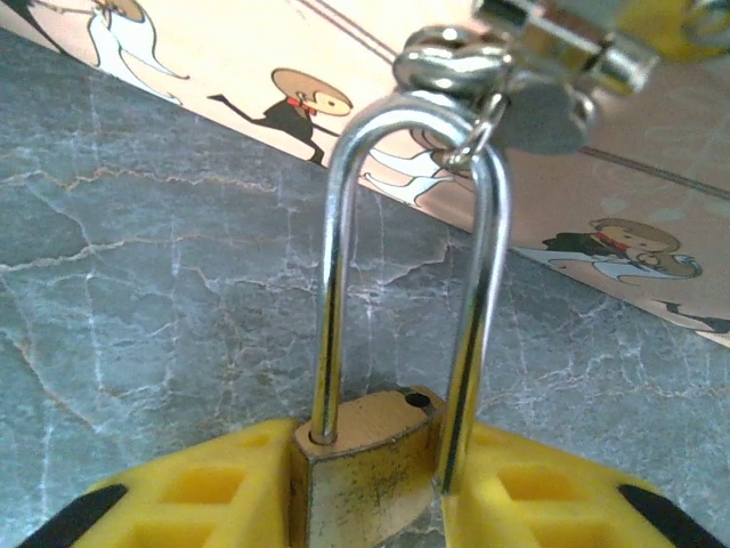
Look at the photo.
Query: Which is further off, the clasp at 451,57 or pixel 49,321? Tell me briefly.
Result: Pixel 49,321, I'd say.
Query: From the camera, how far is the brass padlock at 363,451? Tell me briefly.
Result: 7.4 cm or so.
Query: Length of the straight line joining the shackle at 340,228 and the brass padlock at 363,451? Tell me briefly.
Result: Somewhere around 3.8 cm.
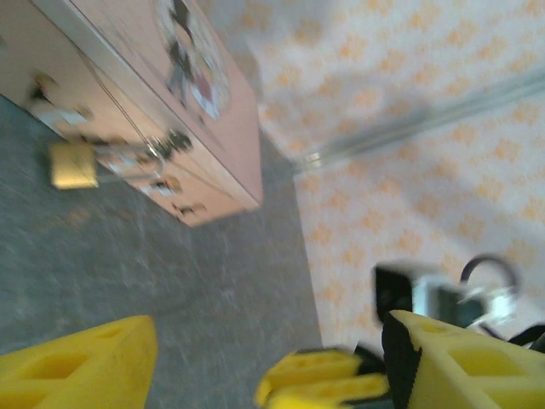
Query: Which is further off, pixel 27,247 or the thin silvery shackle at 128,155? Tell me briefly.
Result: The thin silvery shackle at 128,155, I'd say.
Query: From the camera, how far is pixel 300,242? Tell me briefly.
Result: 73.4 cm or so.
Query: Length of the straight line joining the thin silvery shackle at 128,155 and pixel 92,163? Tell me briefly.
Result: Somewhere around 3.3 cm.
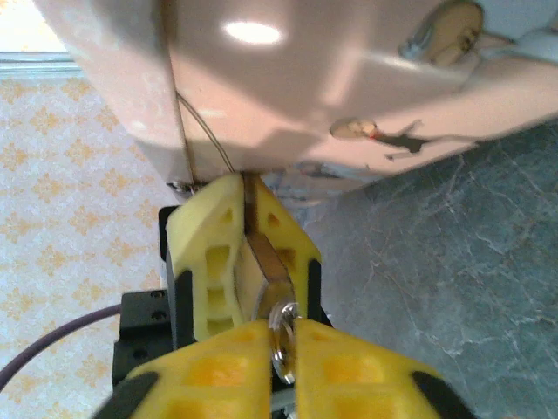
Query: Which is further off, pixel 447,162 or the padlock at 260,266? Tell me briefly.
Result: Pixel 447,162, I'd say.
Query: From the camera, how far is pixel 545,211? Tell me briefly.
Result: 10.5 cm or so.
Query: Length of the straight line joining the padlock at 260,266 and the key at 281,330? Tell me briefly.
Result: Somewhere around 1.8 cm.
